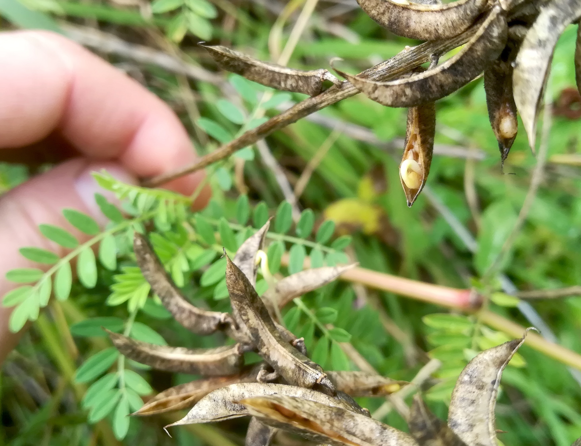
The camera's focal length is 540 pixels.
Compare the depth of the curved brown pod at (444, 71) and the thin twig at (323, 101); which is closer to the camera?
The curved brown pod.
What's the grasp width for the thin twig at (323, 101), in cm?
0.3 centimetres.
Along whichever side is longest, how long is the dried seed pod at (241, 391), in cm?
3.3 centimetres.
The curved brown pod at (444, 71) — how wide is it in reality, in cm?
0.5 centimetres.
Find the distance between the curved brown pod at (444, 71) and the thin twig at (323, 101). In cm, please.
3.1 centimetres.
